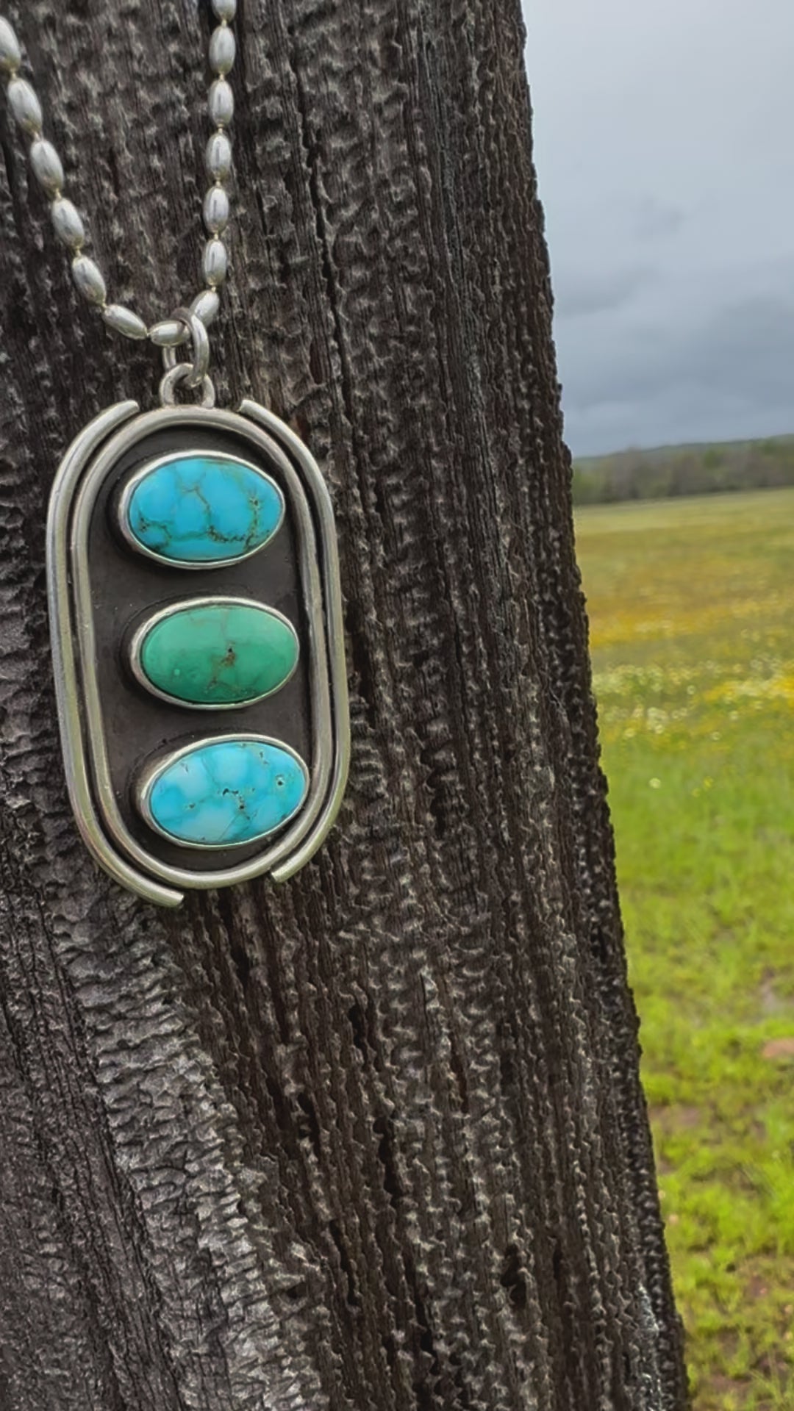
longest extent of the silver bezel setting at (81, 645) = 2 in.
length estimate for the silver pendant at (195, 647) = 2 in.
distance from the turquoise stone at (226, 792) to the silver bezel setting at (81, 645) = 1 in.
